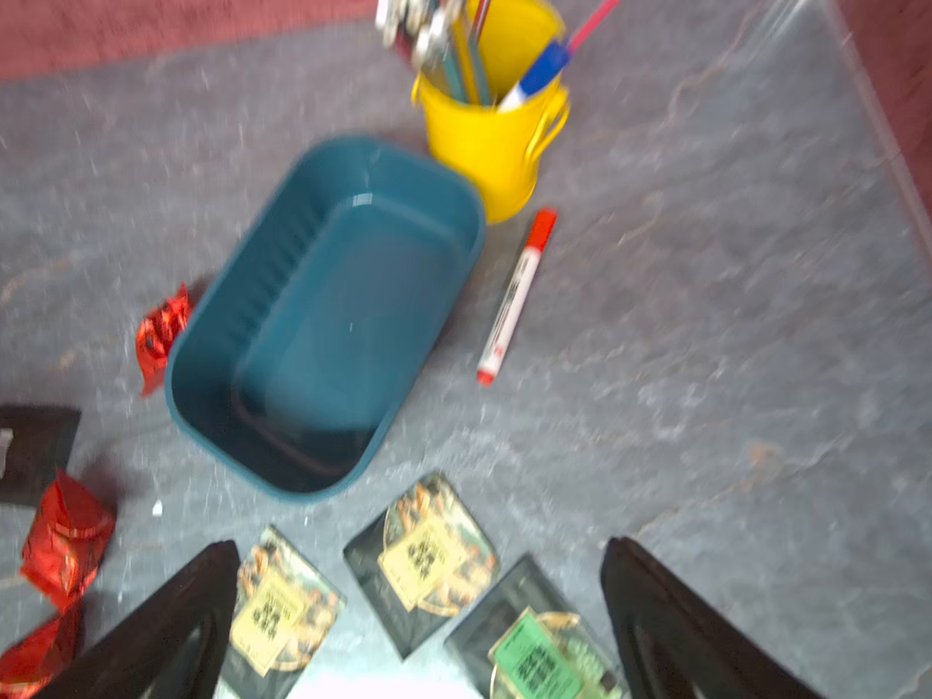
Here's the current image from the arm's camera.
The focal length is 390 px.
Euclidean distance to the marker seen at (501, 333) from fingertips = 22.5 cm.
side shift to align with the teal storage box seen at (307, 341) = 9.4 cm left.
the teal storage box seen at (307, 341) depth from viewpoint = 33.6 cm.
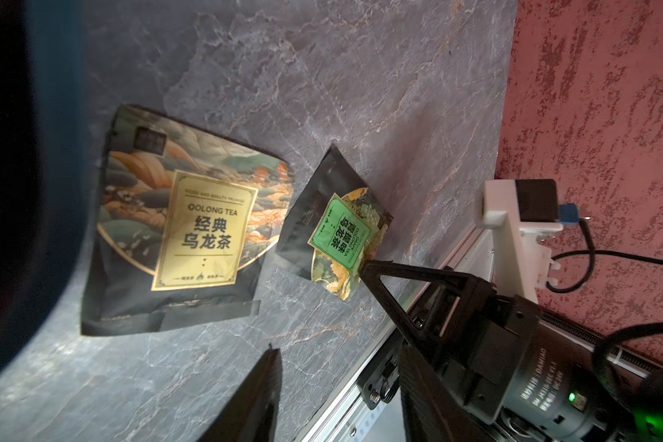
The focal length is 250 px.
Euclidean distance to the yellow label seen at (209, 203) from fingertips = 8.7 cm.
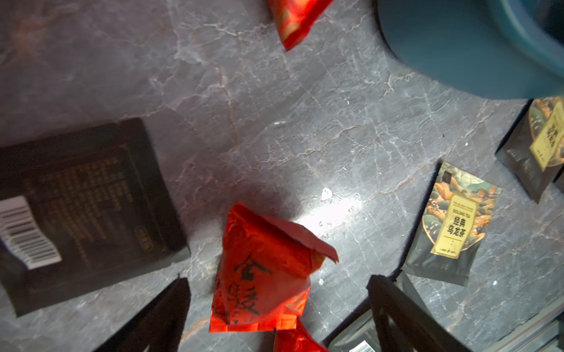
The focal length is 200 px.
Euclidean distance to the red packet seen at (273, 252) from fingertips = 2.4 cm.
